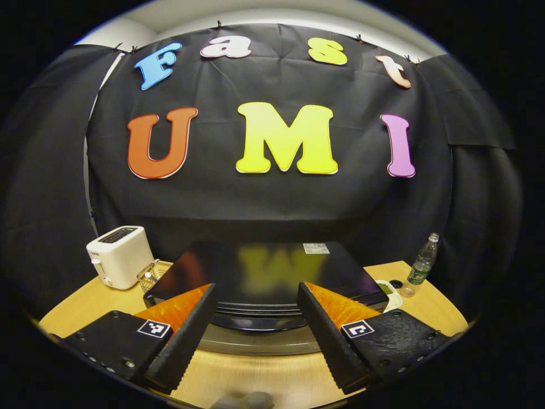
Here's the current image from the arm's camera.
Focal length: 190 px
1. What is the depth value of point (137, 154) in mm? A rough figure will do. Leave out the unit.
507
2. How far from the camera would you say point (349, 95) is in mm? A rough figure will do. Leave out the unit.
526
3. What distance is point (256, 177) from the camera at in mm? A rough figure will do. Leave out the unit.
550
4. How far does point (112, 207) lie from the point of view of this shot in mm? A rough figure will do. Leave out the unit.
531
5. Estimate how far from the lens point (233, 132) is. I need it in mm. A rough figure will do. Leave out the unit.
531
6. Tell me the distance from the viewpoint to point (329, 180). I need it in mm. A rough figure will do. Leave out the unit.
561
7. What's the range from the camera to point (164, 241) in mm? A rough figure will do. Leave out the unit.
557
